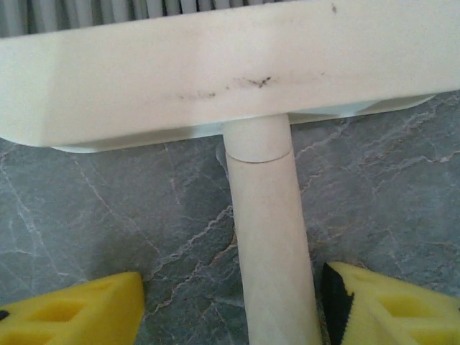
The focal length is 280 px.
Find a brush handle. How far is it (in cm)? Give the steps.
Location: (280, 302)
Opposite edges: (237, 237), (305, 229)
Size in the image = sqrt((305 - 237)^2 + (237 - 229)^2) = 68 px
Physical size ≈ 1.9 cm
Depth = focal length * physical size / size in the image = 280 * 1.9 / 68 = 7.8 cm
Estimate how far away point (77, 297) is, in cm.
7.2
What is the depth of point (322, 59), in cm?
7.4
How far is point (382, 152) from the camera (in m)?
0.098
